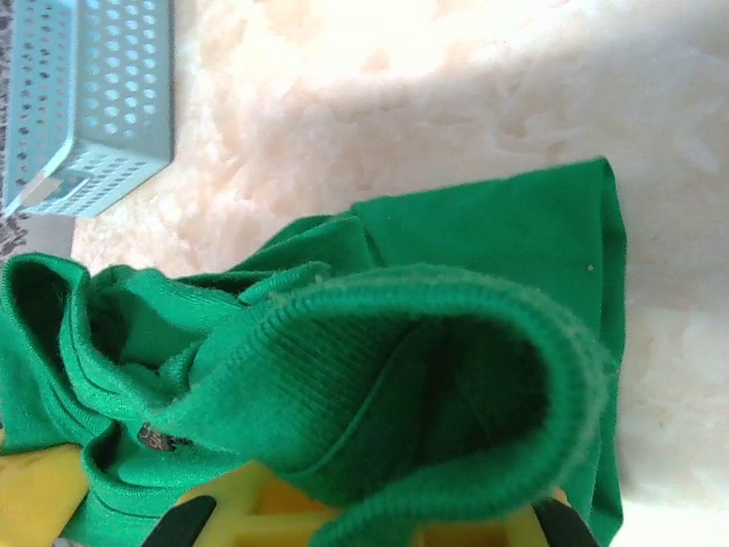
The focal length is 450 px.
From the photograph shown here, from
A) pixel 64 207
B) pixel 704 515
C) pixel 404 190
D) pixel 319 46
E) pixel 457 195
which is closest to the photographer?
pixel 704 515

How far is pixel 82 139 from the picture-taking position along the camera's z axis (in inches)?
13.32

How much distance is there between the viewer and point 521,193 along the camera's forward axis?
18.4 cm

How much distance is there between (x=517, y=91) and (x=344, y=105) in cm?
10.7

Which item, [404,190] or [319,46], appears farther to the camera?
[319,46]

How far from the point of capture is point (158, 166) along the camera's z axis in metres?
0.40

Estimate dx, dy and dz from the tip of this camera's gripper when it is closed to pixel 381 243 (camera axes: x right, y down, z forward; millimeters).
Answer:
(7, -53, 130)

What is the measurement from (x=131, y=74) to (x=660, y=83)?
38.8 cm

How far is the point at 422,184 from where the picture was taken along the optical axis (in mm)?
223

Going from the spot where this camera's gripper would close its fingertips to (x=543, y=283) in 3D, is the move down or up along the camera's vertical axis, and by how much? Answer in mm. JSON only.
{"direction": "up", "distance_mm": 33}

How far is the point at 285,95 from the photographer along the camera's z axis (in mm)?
301

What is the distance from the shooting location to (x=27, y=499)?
14.5cm

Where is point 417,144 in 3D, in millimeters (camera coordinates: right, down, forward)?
(27, -68, 227)

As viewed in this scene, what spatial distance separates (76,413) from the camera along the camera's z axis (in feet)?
0.47

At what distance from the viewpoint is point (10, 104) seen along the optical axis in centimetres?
48.0

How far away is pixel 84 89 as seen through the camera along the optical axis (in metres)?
0.34

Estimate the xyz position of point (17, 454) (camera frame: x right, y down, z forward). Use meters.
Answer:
(-0.121, 0.061, 0.154)

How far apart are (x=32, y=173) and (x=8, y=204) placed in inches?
1.75

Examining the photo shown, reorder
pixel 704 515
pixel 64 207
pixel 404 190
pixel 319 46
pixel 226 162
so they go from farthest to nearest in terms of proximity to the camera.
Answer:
1. pixel 64 207
2. pixel 226 162
3. pixel 319 46
4. pixel 404 190
5. pixel 704 515

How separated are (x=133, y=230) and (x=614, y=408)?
43.8 centimetres

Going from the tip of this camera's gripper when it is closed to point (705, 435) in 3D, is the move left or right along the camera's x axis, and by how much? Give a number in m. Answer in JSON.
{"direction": "right", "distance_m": 0.109}

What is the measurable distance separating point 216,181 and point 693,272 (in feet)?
1.02

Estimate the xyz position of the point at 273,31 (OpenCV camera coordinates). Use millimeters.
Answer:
(-65, -176, 317)

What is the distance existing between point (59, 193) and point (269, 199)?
243mm

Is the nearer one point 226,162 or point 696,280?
point 696,280

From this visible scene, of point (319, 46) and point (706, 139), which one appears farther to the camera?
point (319, 46)

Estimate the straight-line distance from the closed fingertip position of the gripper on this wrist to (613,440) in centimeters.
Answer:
10.8
